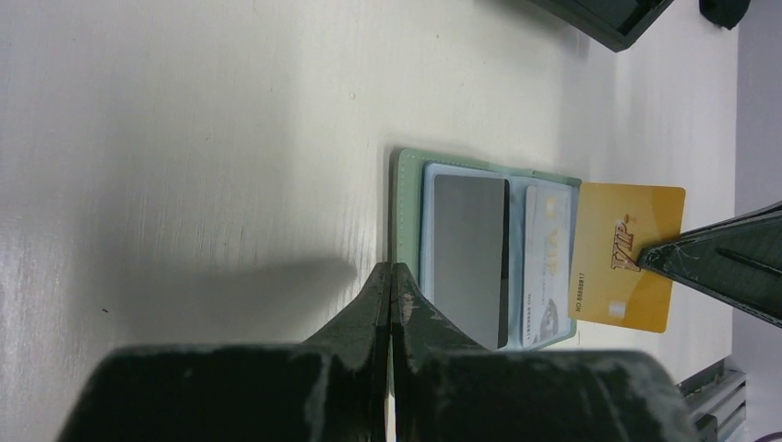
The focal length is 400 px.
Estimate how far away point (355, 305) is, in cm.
10.0
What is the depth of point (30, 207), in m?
0.096
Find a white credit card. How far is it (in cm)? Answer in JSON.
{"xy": [547, 214], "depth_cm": 22.2}
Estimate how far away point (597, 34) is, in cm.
22.9
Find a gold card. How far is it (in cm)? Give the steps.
Location: (628, 218)
Opposite edges: (617, 325), (633, 185)
Size in pixels = sqrt((633 - 617)^2 + (325 - 185)^2) = 141 px
Actual size ≈ 8.4 cm
Distance = focal length * actual size / size in pixels = 400 * 8.4 / 141 = 23.8 cm
